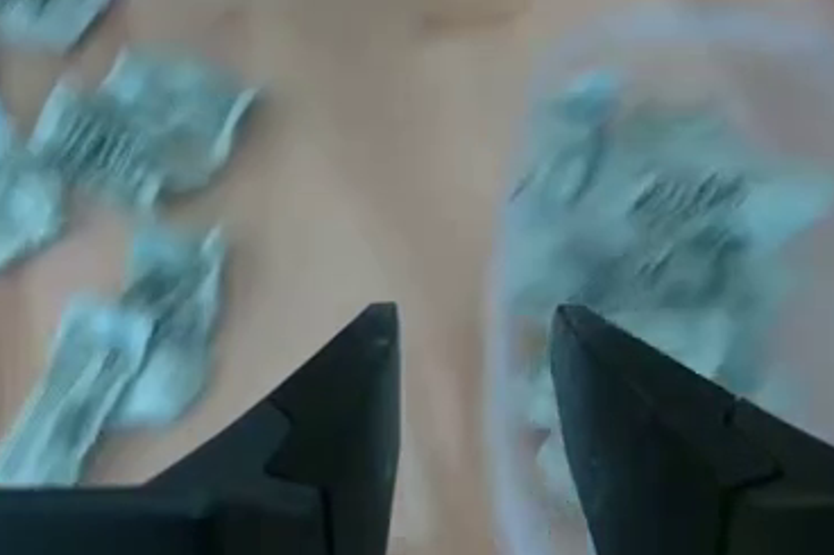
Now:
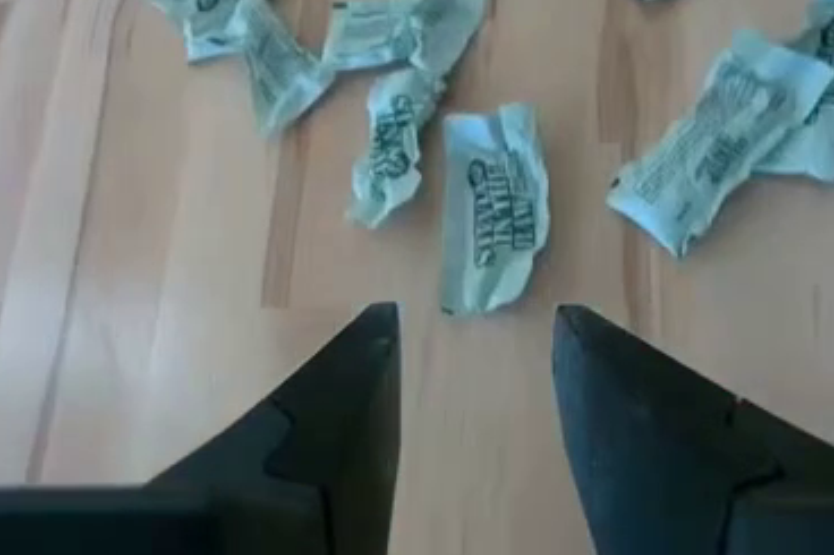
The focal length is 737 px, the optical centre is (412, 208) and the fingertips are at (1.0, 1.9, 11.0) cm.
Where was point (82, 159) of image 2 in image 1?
out of view
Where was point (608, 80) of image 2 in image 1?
out of view
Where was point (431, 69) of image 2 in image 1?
out of view
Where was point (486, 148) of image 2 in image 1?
out of view
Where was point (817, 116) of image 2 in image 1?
[146, 366]
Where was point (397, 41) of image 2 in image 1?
out of view
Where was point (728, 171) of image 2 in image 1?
[80, 434]
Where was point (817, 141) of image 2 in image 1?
[150, 388]
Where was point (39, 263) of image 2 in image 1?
out of view
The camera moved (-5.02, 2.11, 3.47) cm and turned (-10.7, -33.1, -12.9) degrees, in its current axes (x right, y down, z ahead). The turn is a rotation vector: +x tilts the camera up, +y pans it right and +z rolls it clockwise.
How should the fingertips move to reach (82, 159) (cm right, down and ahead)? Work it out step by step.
Same point in image 1: out of view, so can't triangulate
Depth ≈ 29.8 cm
Right of the camera = (x - centre x) · depth / focal length = (82 - 412) · 29.8 / 737 = -13.3 cm
Down from the camera = (y - centre y) · depth / focal length = (159 - 208) · 29.8 / 737 = -2.0 cm
From the fingertips = (right, down, depth) - fingertips = (-13.3, -2.0, 29.8) - (1.0, 1.9, 11.0) = (-14.3, -3.9, 18.8) cm
Is that point where the fingertips would close? no
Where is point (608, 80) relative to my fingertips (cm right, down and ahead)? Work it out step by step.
Same point in image 1: out of view, so can't triangulate
Depth ≈ 20.4 cm
Right of the camera = (x - centre x) · depth / focal length = (608 - 412) · 20.4 / 737 = 5.4 cm
Down from the camera = (y - centre y) · depth / focal length = (80 - 208) · 20.4 / 737 = -3.5 cm
From the fingertips = (right, down, depth) - fingertips = (5.4, -3.5, 20.4) - (1.0, 1.9, 11.0) = (4.4, -5.4, 9.4) cm
Is that point where the fingertips would close? no
